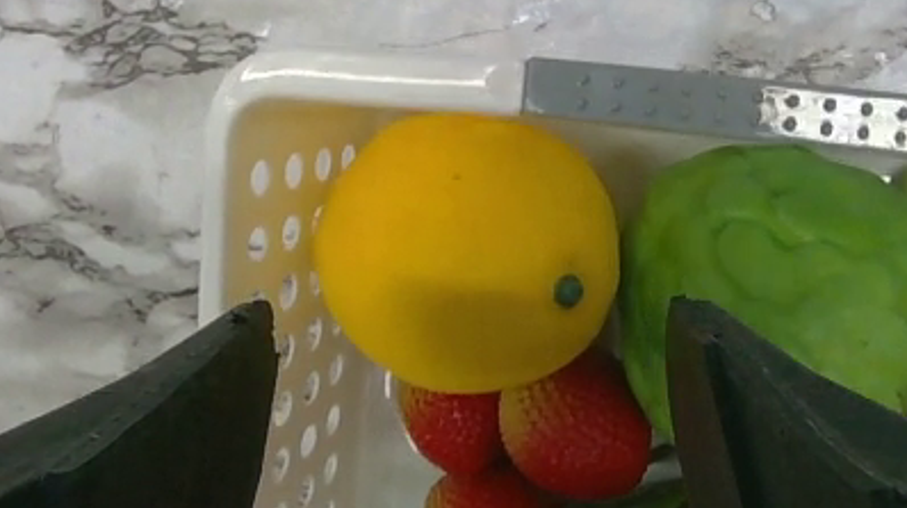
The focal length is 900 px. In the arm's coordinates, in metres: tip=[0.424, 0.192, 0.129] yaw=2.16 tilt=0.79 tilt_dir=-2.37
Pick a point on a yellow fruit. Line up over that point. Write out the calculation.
Yellow fruit: at (468, 226)
Where the gripper would land: (509, 287)
Gap right in the picture ≈ -0.009 m
Gap up in the picture ≈ 0.012 m
Picture right, in the arm's axes = (cos(yaw), sin(yaw)) = (cos(2.16), sin(2.16)) = (-0.556, 0.831)
Picture up, in the arm's axes = (-sin(yaw), cos(yaw)) = (-0.831, -0.556)
Move = gap right × picture right + gap up × picture up = -0.009 × (-0.556, 0.831) + 0.012 × (-0.831, -0.556) = (-0.005, -0.014) m
Target = tip + move = (0.424, 0.192) + (-0.005, -0.014) = (0.419, 0.178) m
Length of the move = √((-0.005)² + (-0.014)²) = 0.015 m
Already lined up (within 0.02 m)? 0.015 < 0.02, so yes
